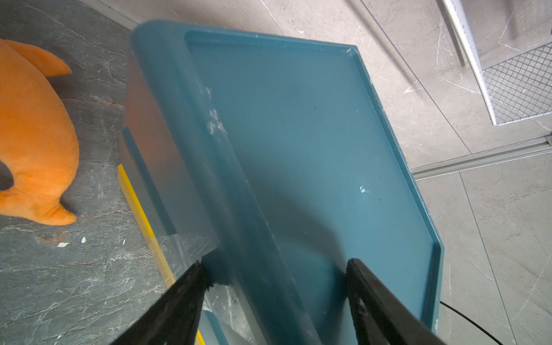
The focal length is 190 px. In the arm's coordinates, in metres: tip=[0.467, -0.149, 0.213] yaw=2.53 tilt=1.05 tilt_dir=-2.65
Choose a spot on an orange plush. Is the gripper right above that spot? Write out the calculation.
Orange plush: pixel (50, 151)
Where the gripper would land: (275, 274)
Offset right in the image ≈ -0.131 m
Offset up in the image ≈ 0.088 m
Image right, in the arm's axes = (cos(yaw), sin(yaw)) = (cos(2.53), sin(2.53)) = (-0.819, 0.574)
Image up, in the arm's axes = (-sin(yaw), cos(yaw)) = (-0.574, -0.819)
Move = offset right * image right + offset up * image up = -0.131 * (-0.819, 0.574) + 0.088 * (-0.574, -0.819) = (0.057, -0.147) m
Target = tip + move = (0.467, -0.149) + (0.057, -0.147) = (0.524, -0.296) m
Distance to move = sqrt(0.057^2 + (-0.147)^2) = 0.158 m
Lined up (within 0.02 m)? 0.158 >= 0.02, so no
